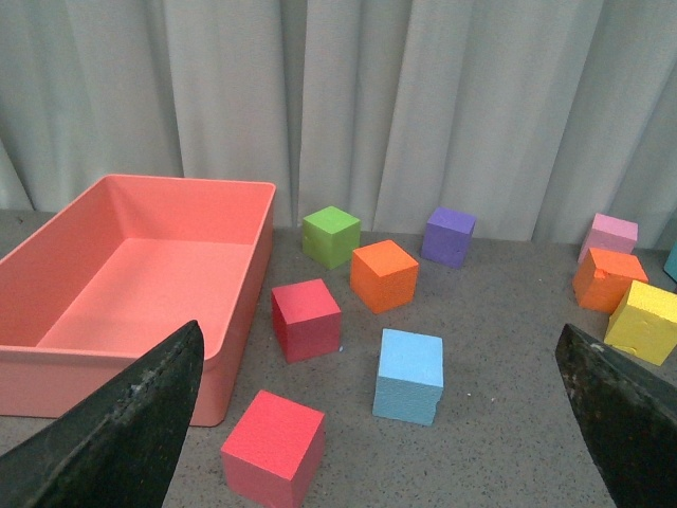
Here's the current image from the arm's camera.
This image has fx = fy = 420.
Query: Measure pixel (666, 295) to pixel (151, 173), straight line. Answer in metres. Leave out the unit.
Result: 0.729
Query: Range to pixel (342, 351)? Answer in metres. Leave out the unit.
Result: 0.477
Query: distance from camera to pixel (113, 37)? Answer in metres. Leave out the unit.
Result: 0.558
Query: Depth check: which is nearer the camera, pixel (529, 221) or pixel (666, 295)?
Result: pixel (666, 295)
